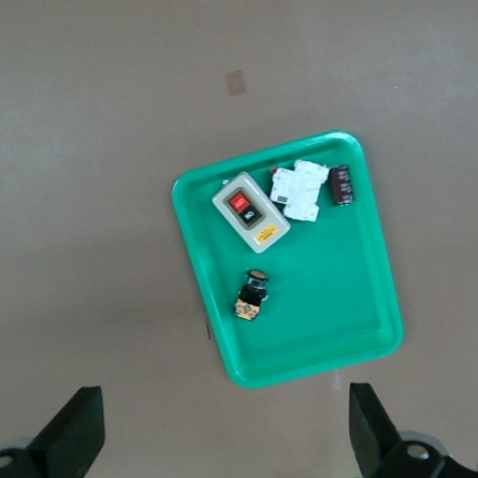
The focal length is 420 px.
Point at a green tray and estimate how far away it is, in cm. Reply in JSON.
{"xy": [329, 316], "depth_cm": 62.4}
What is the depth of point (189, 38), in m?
0.55
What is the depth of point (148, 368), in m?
0.65
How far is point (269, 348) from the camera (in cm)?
63.6
